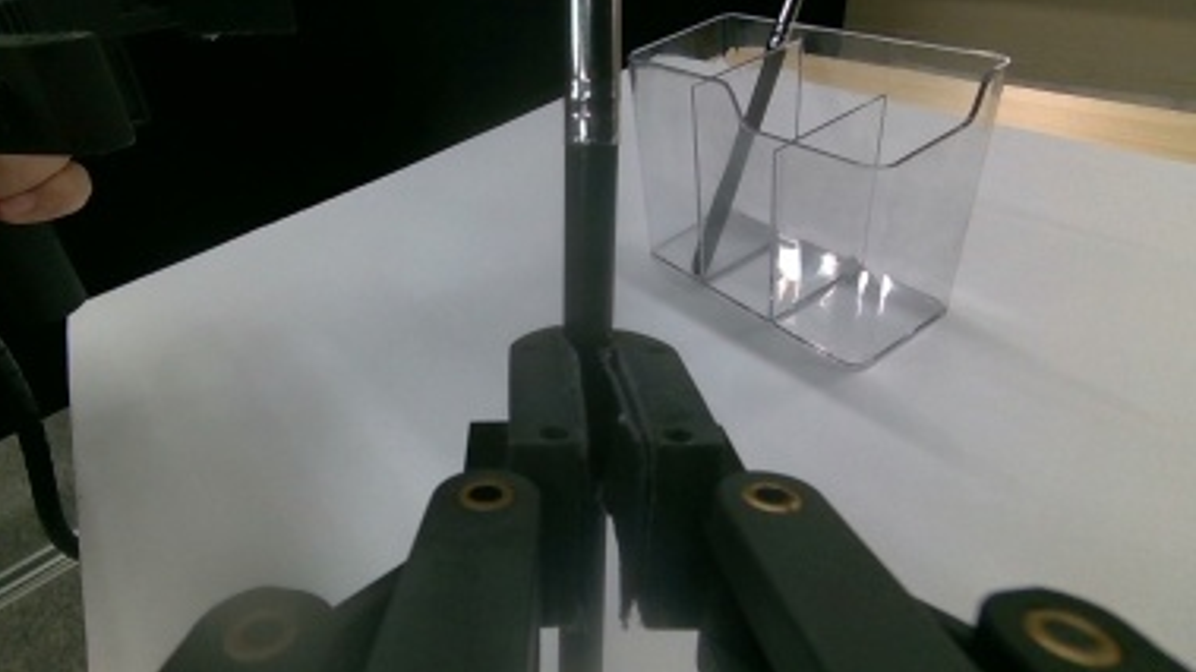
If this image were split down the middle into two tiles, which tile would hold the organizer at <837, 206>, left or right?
Right.
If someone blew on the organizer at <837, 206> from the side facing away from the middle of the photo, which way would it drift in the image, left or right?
Left.
